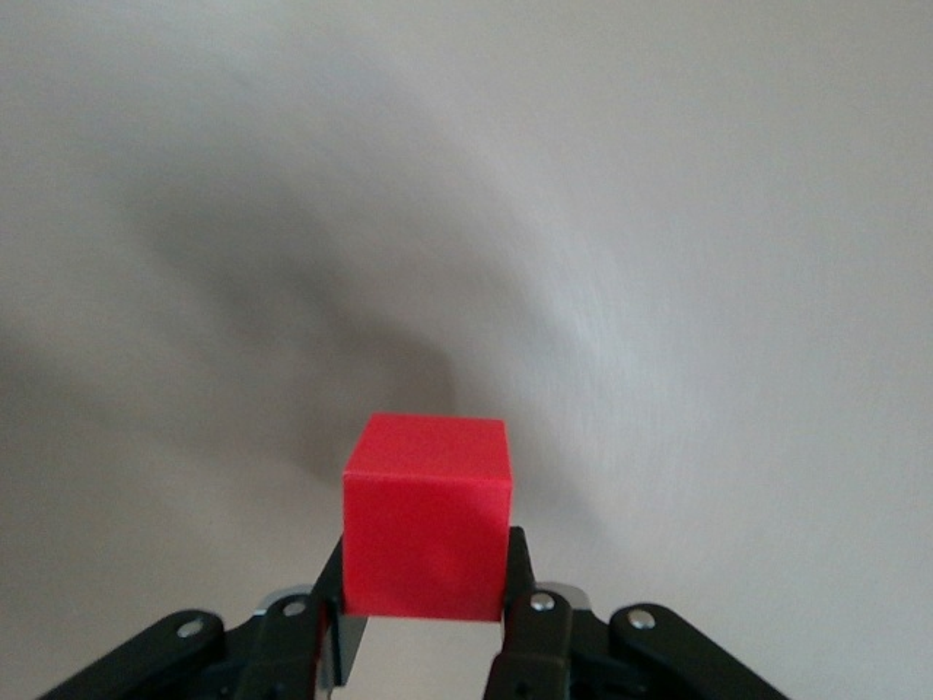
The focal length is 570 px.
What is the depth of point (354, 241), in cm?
19.3
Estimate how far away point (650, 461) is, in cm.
20.3
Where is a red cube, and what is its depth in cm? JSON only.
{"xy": [426, 477], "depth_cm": 11.7}
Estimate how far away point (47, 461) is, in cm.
20.4
